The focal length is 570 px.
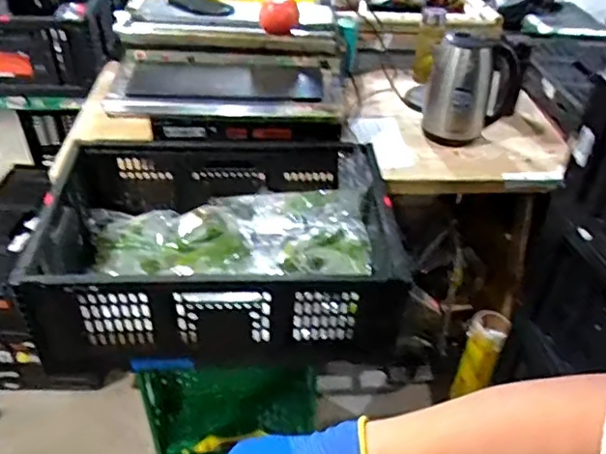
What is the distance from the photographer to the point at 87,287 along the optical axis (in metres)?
0.847

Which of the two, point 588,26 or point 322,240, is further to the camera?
point 588,26

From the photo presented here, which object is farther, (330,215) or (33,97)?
(33,97)

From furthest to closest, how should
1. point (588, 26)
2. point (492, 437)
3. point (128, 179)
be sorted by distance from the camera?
point (588, 26)
point (128, 179)
point (492, 437)

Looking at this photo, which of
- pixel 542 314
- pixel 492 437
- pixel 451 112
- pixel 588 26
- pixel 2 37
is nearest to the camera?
pixel 492 437

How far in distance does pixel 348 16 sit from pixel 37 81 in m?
0.834

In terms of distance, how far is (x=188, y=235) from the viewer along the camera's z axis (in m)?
1.099

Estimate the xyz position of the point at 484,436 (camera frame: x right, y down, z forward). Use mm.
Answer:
(117, 135, 362)

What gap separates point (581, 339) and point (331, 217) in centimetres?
56.1

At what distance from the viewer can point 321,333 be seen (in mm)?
949

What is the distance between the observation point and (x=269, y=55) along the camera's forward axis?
46.91 inches

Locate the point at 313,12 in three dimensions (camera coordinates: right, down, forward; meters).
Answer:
(0.027, -0.527, 1.405)

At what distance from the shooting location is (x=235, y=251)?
1.103 m

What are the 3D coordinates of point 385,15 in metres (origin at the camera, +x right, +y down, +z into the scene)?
(0.224, -0.576, 1.549)

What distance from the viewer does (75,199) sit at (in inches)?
41.94

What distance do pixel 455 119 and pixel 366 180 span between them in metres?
0.355

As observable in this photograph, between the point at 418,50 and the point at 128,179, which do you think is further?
the point at 418,50

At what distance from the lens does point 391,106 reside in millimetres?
1396

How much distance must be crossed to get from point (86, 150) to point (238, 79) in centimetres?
32.4

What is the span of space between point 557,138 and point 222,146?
77.9 cm

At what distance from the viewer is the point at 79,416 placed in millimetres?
1464

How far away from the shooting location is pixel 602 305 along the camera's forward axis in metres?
0.662

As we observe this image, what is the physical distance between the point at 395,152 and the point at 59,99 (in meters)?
0.903
